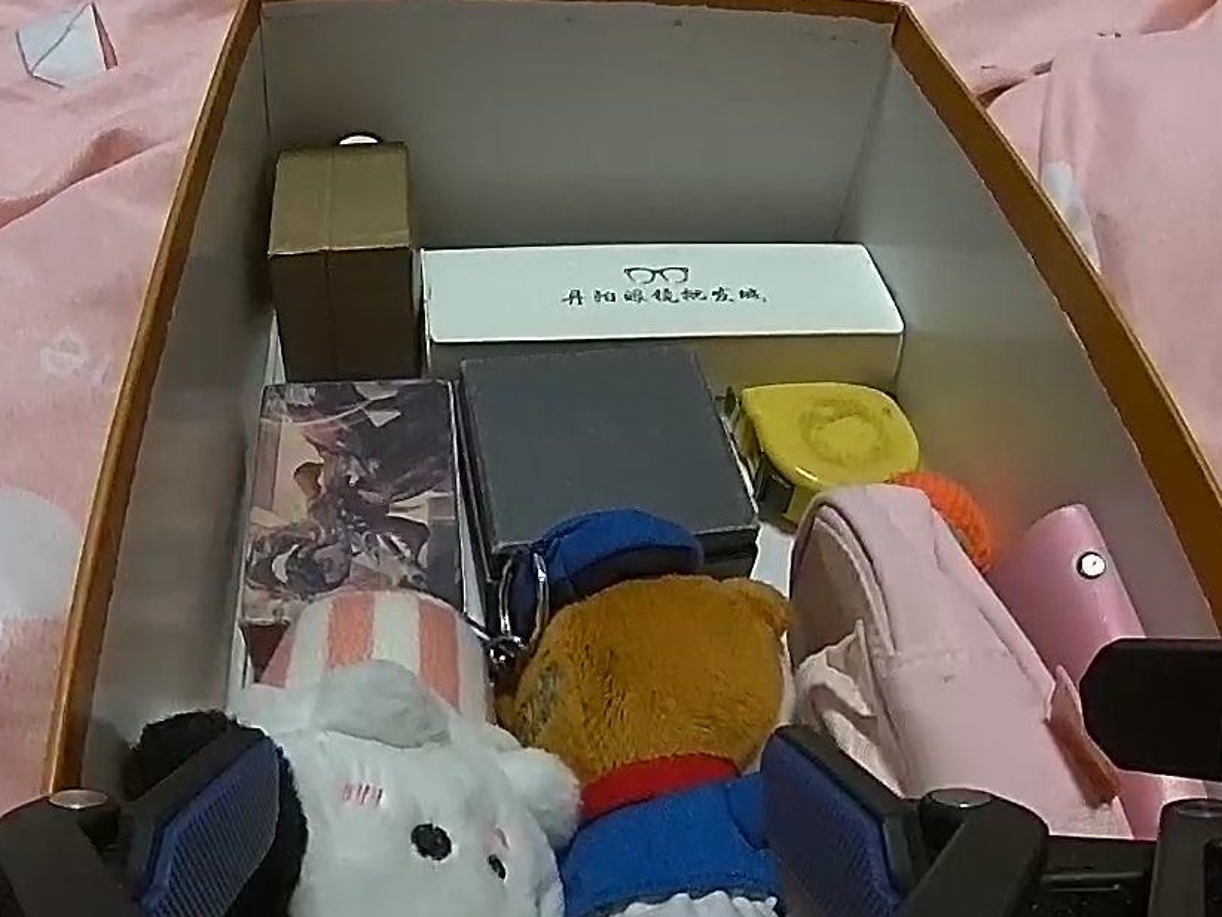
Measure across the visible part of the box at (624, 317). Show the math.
Real size: about 15.4 cm
Edge pixels: (424, 319), (900, 315)
Apparent size = sqrt((900 - 424)^2 + (319 - 315)^2) = 476 px
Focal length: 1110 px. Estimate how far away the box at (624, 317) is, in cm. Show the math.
Depth = focal length * real size / apparent size = 1110 * 15.4 / 476 = 35.9 cm
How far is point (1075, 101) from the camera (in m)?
0.430
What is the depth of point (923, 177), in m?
0.322
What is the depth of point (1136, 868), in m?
0.082
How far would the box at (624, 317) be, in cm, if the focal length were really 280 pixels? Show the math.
Depth = focal length * real size / apparent size = 280 * 15.4 / 476 = 9.1 cm
